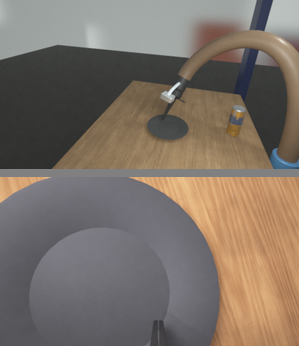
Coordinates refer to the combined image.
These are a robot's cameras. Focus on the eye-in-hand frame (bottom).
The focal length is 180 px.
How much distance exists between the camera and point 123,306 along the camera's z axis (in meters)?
0.141

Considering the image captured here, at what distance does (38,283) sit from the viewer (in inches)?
5.23

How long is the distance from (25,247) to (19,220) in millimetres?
19

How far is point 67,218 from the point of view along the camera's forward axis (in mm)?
137

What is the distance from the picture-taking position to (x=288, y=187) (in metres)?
0.187

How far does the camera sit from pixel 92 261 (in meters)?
0.141

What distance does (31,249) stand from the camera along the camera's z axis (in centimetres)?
13.2

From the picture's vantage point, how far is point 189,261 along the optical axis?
0.147 m

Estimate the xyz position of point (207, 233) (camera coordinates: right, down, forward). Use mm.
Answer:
(55, -26, 165)

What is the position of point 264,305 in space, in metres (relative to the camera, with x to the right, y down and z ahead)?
(0.113, 0.043, 0.166)

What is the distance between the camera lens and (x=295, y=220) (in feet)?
0.602

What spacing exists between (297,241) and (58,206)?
0.230 metres

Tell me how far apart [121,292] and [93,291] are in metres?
0.021
